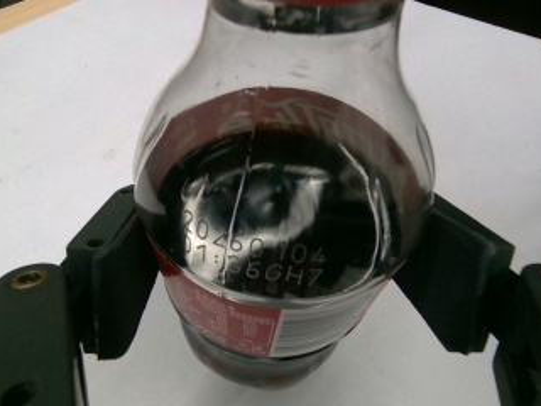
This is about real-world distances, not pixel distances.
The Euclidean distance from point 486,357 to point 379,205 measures 6.8 inches.
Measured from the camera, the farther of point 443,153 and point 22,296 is point 443,153.
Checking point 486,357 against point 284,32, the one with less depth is point 284,32.
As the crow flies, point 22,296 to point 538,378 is 3.6 inches.
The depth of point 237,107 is 2.7 inches.
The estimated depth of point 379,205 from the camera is 2.9 inches.
